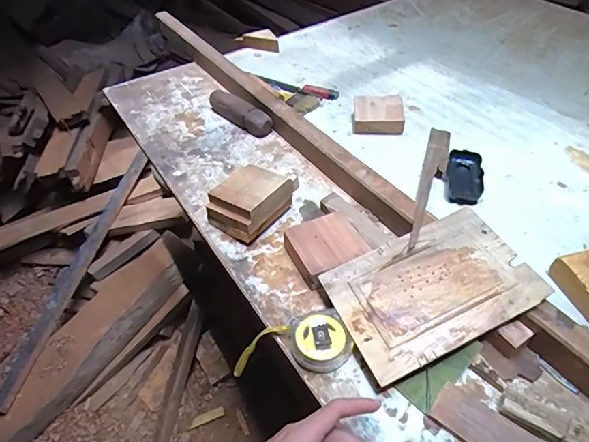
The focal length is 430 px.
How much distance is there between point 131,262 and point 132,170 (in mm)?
362

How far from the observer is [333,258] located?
1.829ft

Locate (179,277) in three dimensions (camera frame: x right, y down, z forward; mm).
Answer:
(-350, 171, 1306)

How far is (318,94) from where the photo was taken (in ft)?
2.922

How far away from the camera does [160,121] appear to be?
852 mm

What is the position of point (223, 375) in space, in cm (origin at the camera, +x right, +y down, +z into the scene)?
(-19.8, 43.3, 121.5)

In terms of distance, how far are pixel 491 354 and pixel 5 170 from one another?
5.591ft

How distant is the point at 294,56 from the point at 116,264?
2.818ft

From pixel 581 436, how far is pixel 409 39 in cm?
93.2

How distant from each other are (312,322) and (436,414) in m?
0.157

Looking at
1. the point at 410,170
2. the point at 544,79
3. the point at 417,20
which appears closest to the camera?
the point at 410,170

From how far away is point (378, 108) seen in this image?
792 mm

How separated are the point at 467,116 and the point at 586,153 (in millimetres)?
210

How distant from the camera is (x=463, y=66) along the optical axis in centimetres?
96.5

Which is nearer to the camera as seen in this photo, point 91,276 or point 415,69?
point 415,69

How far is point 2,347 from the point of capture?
4.469 ft

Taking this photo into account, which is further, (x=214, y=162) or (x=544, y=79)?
(x=544, y=79)

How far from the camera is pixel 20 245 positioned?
1.450m

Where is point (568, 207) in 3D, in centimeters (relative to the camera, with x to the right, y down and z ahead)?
(42.0, -2.2, 65.5)

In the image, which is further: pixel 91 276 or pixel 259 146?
pixel 91 276

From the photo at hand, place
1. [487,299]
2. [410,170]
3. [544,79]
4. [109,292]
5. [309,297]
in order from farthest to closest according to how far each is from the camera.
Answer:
1. [109,292]
2. [544,79]
3. [410,170]
4. [309,297]
5. [487,299]

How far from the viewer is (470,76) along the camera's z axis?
93.4 centimetres

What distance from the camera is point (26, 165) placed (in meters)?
1.534
